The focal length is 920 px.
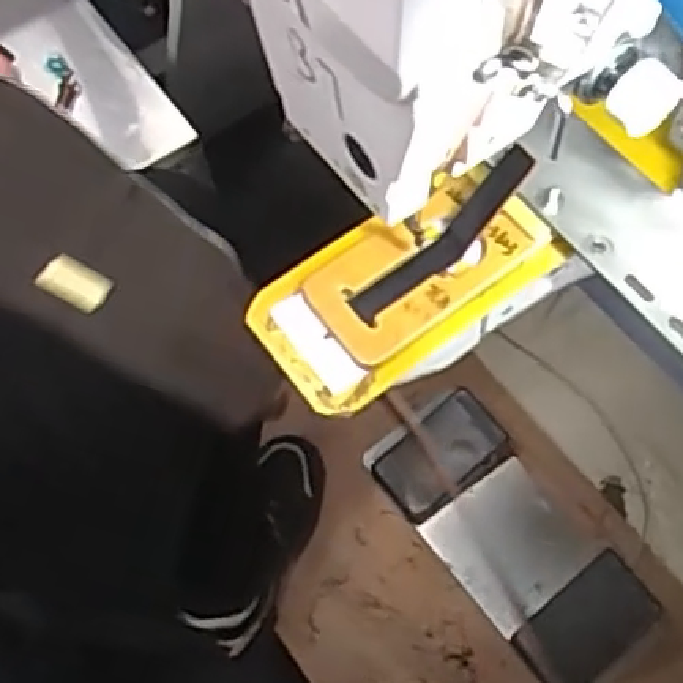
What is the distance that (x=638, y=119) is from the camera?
265 millimetres

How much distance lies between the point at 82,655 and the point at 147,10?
2.851 feet

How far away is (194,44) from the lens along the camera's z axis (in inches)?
43.57

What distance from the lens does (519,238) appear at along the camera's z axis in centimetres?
40.2

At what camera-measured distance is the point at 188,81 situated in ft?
3.724

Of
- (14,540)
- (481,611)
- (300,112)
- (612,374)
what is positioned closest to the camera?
(300,112)

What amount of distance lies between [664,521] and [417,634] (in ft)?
1.091

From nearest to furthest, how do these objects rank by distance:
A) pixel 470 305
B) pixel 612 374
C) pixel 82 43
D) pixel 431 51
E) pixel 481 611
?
pixel 431 51, pixel 470 305, pixel 82 43, pixel 481 611, pixel 612 374

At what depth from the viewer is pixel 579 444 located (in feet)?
3.810

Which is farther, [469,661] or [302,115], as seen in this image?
[469,661]

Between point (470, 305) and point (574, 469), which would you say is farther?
point (574, 469)

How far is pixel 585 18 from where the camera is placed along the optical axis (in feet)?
0.815

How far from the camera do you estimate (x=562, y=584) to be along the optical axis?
1057 millimetres

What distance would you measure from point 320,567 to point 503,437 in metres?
0.264

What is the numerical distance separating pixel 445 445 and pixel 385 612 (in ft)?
0.665

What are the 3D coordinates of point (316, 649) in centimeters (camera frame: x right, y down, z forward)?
(-2.7, 34.5, 106.5)

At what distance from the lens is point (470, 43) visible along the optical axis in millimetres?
227

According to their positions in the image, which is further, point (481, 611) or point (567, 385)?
point (567, 385)

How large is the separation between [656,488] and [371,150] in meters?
0.963

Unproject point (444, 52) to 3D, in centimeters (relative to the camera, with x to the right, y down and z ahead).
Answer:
(2.5, -7.2, 22.2)

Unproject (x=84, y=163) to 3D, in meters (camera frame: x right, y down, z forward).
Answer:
(-0.128, -0.089, 0.464)

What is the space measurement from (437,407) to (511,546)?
0.183 m

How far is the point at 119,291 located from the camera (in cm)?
45.2
